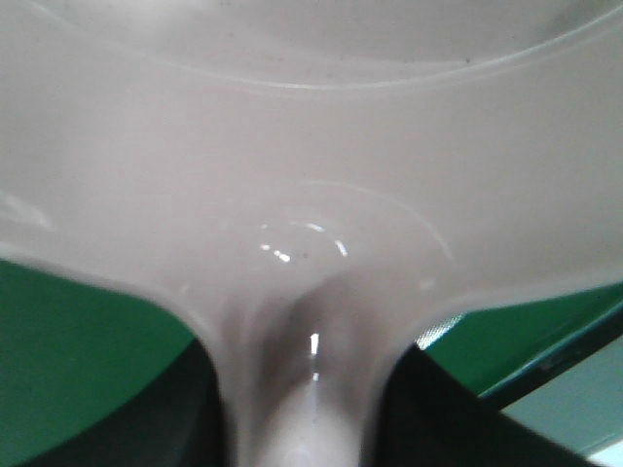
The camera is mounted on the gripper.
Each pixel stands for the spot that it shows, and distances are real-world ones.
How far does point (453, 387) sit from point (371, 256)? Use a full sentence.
Between point (371, 256) and point (453, 387), the distance is 1.8 inches.
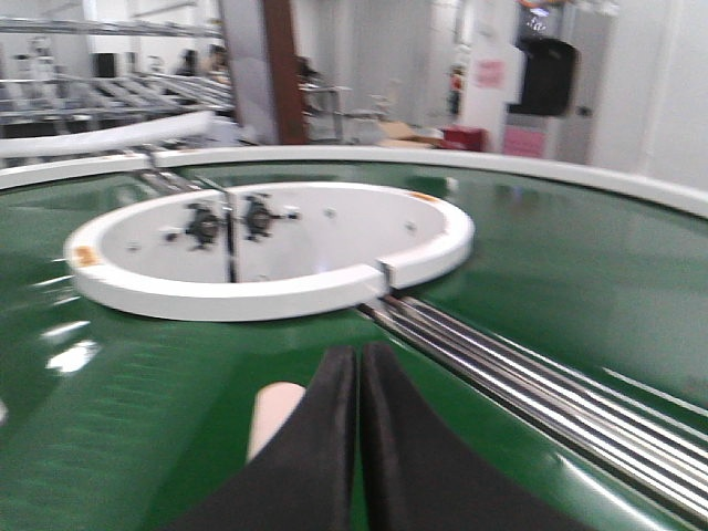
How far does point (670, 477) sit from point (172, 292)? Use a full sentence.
Between point (172, 292) and point (670, 477), the distance is 20.4 inches.
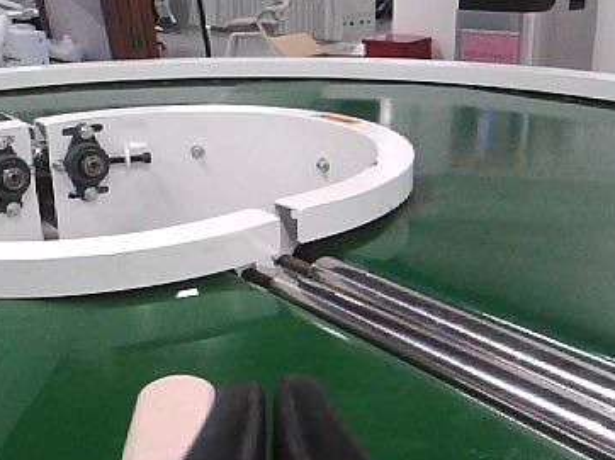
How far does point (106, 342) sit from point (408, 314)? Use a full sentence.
Between point (408, 314) and point (106, 342), the distance is 8.4 inches.
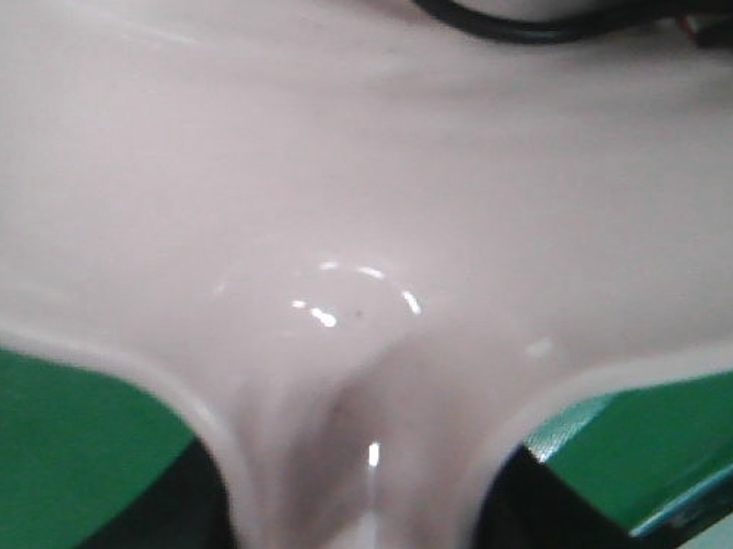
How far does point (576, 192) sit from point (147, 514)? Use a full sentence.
Between point (147, 514) and point (576, 192), the distance is 3.4 inches.
